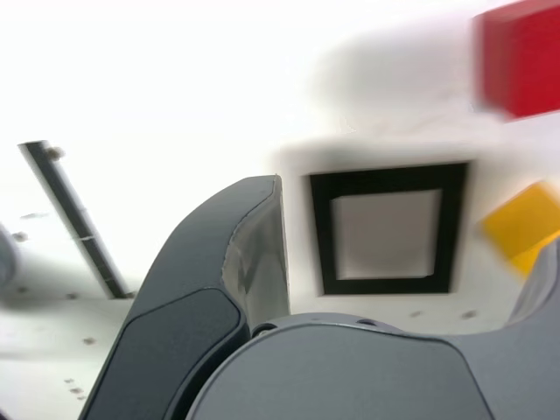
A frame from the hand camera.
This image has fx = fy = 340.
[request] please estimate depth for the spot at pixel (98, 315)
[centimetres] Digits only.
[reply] 32.3
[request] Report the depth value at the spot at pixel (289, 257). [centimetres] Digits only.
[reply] 25.0
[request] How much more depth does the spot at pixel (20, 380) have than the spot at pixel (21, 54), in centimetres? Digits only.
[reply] 22.2
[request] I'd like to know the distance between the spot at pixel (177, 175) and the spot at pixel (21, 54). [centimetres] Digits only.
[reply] 11.1
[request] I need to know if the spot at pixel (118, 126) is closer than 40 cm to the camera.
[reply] yes
